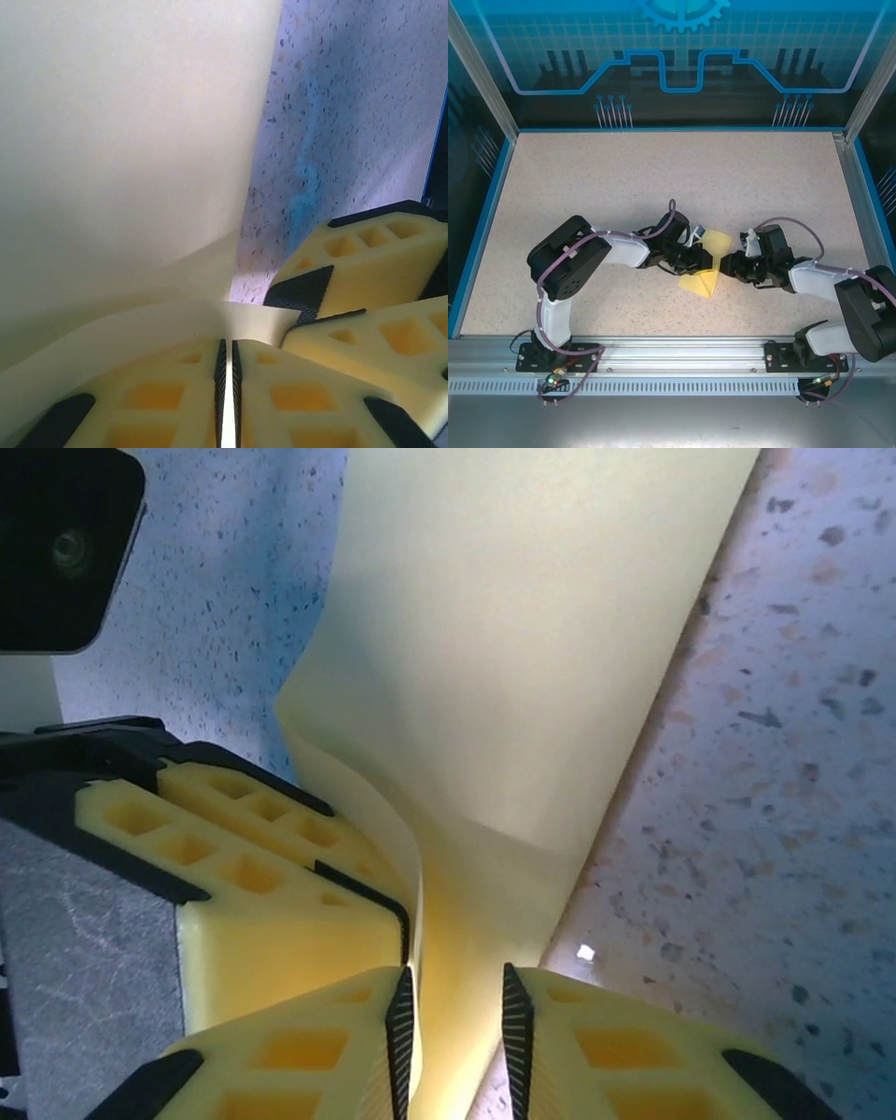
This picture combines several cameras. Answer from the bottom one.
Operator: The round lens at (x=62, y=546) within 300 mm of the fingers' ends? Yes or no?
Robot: yes
